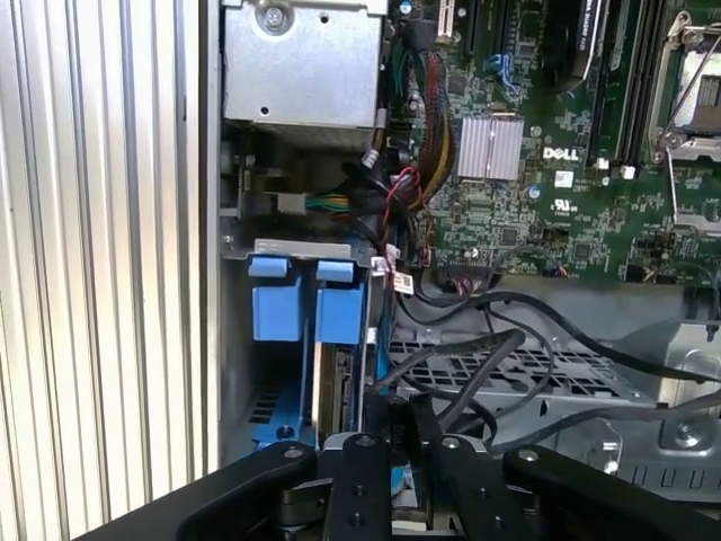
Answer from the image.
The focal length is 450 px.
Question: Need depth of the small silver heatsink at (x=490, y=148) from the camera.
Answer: Its depth is about 13 inches.

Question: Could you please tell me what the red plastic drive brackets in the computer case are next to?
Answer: The plastic brackets are actually blue, not red, and they are next to a bundle of cables.

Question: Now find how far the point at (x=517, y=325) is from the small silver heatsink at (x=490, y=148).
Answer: Just about 6 inches.

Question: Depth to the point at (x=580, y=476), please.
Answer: Approximately 3 inches.

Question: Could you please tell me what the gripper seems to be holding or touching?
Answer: Apparently a black cable or connector

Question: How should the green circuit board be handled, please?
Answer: Please power off the machine and ground yourself first, then hold the board only by its edges without touching the components.

